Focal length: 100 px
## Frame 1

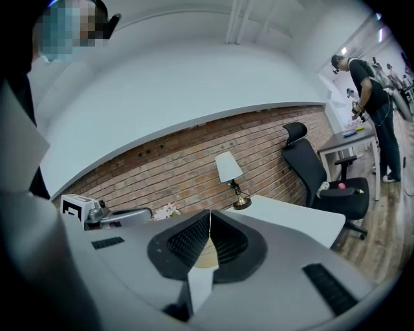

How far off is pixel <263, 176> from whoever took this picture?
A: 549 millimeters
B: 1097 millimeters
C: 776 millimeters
C

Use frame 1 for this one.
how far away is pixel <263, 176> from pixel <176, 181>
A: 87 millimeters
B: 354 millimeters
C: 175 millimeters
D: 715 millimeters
D

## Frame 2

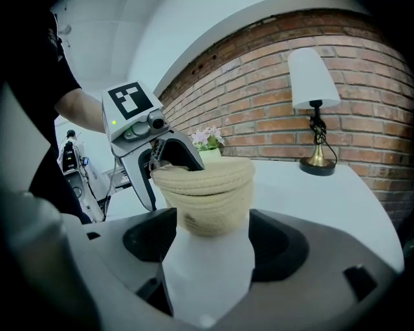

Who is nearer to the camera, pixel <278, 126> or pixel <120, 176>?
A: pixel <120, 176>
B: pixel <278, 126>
B

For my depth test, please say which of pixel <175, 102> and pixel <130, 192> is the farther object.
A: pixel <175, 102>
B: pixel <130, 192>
A

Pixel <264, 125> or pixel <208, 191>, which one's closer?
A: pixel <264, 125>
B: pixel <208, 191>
B

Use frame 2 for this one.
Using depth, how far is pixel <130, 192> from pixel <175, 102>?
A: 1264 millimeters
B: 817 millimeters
B

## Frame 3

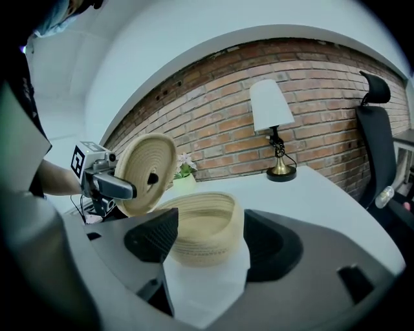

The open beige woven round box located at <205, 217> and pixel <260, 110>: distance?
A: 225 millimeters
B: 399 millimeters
B

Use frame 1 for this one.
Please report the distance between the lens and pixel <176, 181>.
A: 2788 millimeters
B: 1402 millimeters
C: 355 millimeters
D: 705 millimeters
D

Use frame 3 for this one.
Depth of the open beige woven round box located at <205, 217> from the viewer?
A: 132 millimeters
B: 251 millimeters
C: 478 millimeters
B

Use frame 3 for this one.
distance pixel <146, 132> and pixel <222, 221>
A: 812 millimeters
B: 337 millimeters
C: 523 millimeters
A

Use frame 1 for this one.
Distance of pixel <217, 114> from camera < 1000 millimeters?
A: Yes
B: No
A

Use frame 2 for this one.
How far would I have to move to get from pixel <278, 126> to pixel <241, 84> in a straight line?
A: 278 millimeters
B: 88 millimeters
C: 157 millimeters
A

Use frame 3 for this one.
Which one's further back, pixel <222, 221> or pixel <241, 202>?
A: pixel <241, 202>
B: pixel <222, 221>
A

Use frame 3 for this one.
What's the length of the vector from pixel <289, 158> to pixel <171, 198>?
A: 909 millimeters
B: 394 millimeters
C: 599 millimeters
C

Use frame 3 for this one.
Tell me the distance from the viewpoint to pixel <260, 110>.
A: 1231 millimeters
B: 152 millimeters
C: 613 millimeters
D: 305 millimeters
D

